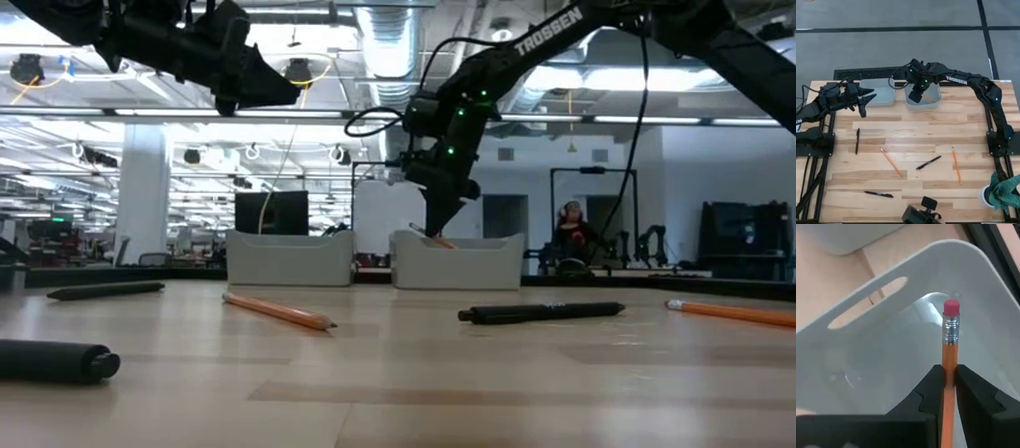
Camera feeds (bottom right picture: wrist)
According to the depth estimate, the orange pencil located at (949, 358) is ten centimetres from the camera.
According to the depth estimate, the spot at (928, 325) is eighteen centimetres from the camera.
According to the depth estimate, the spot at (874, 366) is nineteen centimetres from the camera.
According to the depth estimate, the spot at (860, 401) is nineteen centimetres from the camera.
